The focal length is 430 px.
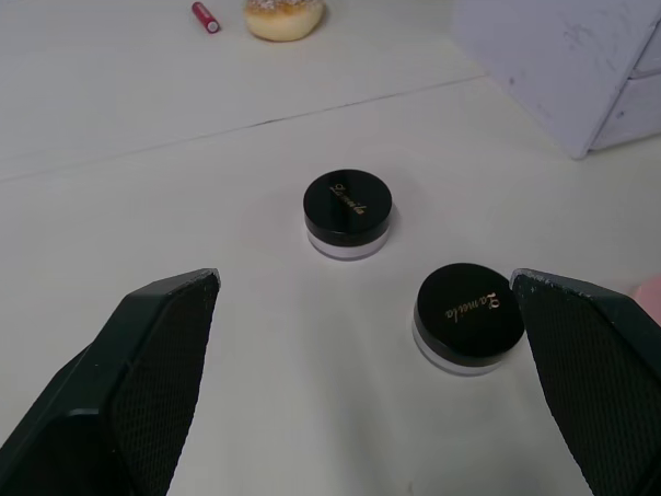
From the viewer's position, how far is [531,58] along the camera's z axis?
318 millimetres

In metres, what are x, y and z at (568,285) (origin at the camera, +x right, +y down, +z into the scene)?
(0.045, 0.007, 0.082)

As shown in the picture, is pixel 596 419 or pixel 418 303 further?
pixel 418 303

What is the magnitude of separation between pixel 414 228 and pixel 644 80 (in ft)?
0.526

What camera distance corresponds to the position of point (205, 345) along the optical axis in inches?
3.56

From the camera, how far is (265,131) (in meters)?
0.340

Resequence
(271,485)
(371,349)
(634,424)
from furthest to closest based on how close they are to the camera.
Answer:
(371,349), (271,485), (634,424)

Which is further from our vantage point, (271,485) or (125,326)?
(271,485)

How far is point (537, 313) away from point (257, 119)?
302 millimetres

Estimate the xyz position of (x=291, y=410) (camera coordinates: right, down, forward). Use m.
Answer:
(-0.018, 0.076, 0.204)

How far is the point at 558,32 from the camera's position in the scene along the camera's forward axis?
0.942 ft

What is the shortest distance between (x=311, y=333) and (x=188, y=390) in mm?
150

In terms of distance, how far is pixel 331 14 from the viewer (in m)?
0.451

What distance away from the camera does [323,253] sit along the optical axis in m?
0.261

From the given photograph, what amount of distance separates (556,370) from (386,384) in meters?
0.132

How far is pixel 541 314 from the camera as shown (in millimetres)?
90

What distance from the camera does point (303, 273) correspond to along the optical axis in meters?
0.253

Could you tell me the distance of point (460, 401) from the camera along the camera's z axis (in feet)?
0.666

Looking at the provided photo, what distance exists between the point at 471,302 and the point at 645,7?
182 millimetres

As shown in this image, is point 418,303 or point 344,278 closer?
point 418,303

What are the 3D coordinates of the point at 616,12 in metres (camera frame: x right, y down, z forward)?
(0.161, -0.132, 0.244)

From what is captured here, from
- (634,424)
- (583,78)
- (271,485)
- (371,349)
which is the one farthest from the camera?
(583,78)

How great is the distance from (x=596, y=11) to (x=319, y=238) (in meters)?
0.211
